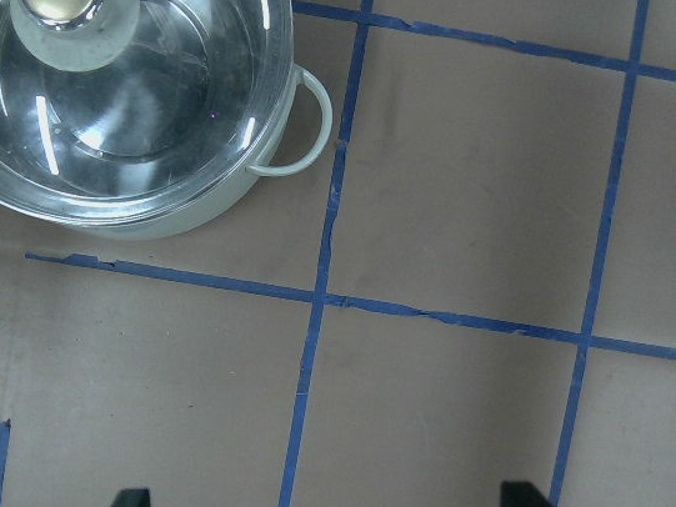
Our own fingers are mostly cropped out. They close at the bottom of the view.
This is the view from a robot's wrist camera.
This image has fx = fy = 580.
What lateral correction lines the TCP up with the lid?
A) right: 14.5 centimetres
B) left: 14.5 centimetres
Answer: B
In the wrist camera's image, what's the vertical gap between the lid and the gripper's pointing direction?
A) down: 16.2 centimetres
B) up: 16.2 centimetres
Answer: B
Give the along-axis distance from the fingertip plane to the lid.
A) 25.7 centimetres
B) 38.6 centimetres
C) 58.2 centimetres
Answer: A
